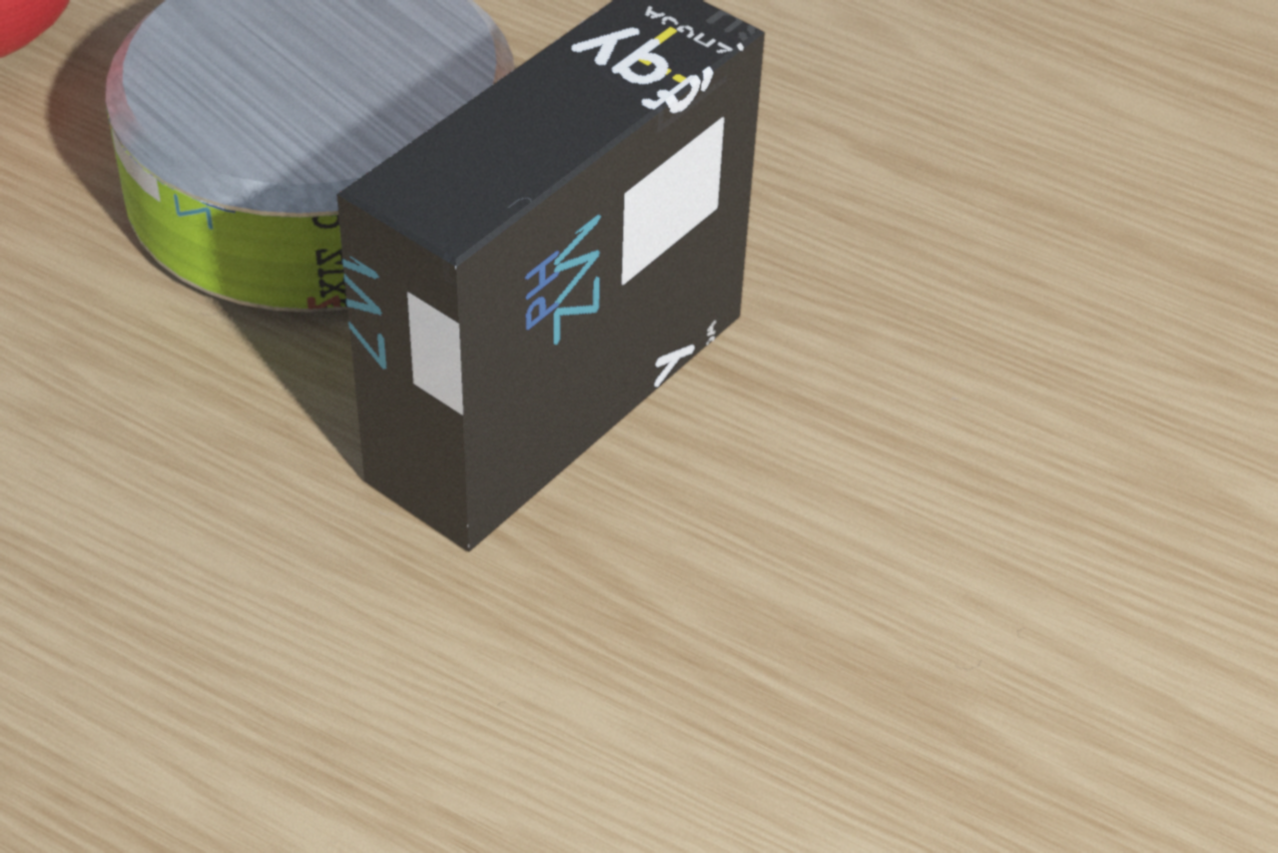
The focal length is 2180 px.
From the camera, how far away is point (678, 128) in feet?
1.282

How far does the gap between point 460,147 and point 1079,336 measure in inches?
5.86

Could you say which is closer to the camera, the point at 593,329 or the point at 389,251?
the point at 389,251

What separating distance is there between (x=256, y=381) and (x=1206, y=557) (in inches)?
7.46

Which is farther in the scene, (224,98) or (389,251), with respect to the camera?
(224,98)

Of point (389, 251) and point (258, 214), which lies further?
point (258, 214)

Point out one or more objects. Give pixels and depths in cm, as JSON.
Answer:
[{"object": "box", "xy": [549, 257], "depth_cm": 37.7}]

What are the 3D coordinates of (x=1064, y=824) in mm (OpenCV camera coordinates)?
(73, 68, 372)

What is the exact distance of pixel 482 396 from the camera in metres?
0.382

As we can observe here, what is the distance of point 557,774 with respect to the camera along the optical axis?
376mm

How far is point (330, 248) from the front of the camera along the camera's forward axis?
1.422ft

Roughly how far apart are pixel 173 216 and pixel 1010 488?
17.5cm

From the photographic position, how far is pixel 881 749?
381 mm

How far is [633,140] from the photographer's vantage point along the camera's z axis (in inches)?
14.96

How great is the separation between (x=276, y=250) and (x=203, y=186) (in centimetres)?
1.9

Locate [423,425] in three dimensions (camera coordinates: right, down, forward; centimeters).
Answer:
(-3.9, 0.0, 39.1)

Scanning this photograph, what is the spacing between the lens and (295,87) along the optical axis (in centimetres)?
44.6

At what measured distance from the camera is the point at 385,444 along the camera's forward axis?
405 mm
